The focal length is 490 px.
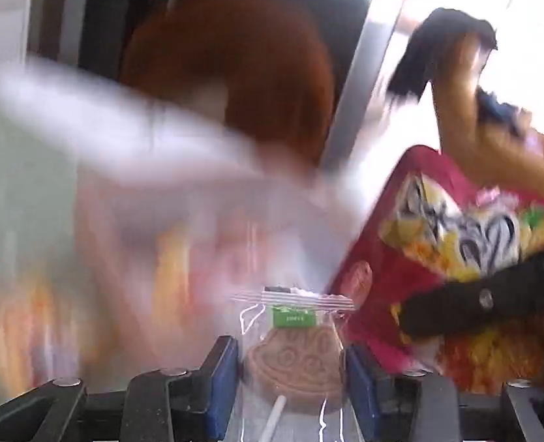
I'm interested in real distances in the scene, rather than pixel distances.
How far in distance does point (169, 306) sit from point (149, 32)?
98.7cm

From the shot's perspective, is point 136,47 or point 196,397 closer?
point 196,397

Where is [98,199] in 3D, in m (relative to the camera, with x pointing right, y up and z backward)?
(-0.143, 0.018, -0.385)

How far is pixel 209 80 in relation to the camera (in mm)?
1092

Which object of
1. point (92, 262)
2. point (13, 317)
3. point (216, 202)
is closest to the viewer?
point (13, 317)

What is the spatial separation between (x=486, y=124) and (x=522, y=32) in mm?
2381

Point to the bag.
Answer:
(450,259)

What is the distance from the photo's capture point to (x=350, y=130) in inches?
97.93

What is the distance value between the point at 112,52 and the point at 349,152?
1391 mm

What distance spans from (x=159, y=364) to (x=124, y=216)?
0.611 ft

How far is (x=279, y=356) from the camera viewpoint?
148 millimetres

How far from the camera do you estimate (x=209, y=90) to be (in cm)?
109.4

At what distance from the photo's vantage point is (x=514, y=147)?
1.777 metres

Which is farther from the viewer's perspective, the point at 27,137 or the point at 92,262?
the point at 27,137

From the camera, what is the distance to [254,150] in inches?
42.26

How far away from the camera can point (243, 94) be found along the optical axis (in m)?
1.043

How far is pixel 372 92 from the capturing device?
2484mm

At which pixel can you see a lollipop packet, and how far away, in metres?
(295, 364), 0.146 metres

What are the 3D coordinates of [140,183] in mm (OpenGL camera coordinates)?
(-111, 32, -401)
